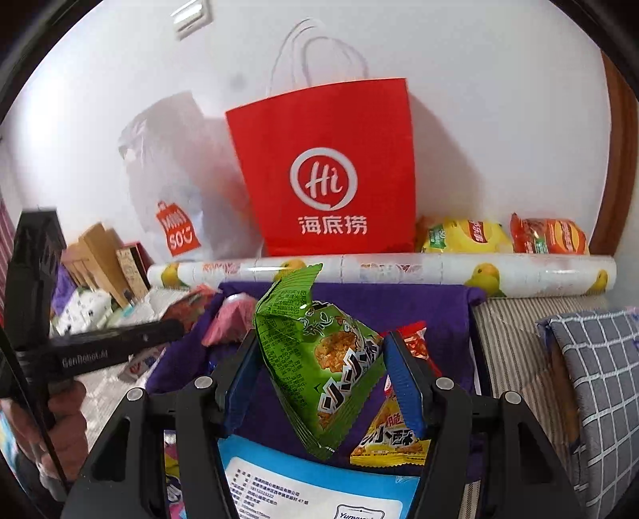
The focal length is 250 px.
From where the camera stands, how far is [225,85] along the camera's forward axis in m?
0.315

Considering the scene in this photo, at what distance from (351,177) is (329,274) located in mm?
122

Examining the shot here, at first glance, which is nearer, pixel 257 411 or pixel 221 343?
pixel 257 411

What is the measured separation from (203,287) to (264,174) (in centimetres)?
17.3

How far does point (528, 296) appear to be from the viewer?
255 mm

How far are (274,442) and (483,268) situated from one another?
29.6 centimetres

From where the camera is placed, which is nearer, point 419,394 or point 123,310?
point 419,394

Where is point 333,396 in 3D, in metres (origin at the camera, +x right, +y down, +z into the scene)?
(0.003, 0.049, 0.086)

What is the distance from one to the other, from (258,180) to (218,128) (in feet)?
0.456

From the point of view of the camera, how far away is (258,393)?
0.225m

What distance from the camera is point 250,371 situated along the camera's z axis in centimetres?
8.7

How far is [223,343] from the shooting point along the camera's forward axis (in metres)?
0.276

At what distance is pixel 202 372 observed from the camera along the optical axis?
0.250 metres

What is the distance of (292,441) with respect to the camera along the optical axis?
0.591ft

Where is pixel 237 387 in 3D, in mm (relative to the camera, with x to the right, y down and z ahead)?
(-30, 40, 72)

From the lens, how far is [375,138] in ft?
0.793

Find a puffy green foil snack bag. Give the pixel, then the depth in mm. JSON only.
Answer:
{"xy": [320, 359], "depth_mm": 91}

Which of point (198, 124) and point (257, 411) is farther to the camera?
point (198, 124)

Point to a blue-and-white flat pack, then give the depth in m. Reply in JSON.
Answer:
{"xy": [312, 479], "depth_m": 0.111}
